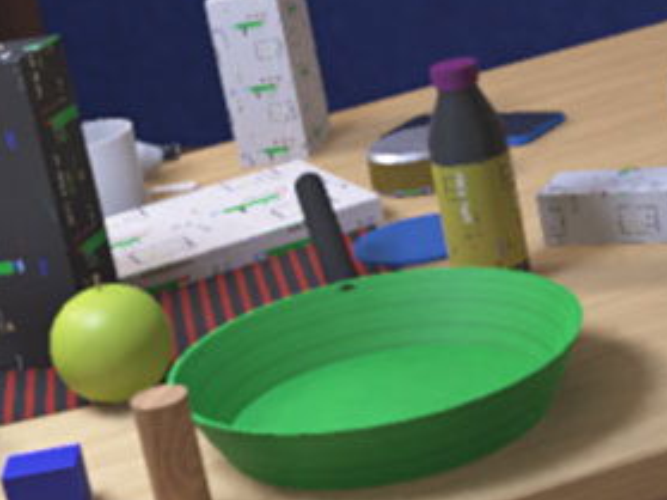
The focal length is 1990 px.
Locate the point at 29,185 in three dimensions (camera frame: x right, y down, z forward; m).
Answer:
(-0.198, -0.042, 1.295)

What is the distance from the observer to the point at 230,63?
171.3 cm

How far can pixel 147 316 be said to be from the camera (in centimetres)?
123.1

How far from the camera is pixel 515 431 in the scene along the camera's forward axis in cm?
108.3

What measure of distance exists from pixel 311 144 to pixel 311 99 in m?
0.04

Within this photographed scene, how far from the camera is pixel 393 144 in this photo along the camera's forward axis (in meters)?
1.58

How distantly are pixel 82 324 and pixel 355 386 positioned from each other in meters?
0.17

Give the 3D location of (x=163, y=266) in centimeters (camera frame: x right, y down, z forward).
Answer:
(-12.4, 1.2, 145.1)

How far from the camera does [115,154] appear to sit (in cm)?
162.0

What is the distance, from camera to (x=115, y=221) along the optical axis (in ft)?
5.21

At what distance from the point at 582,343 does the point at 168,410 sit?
0.29m

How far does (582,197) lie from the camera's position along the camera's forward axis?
4.463ft

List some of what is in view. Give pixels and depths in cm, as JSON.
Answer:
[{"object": "cylinder", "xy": [173, 458], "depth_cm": 104.7}, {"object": "block", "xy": [46, 486], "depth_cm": 109.5}, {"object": "coaster", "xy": [405, 242], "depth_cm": 143.8}]

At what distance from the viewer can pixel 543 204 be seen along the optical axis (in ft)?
4.51
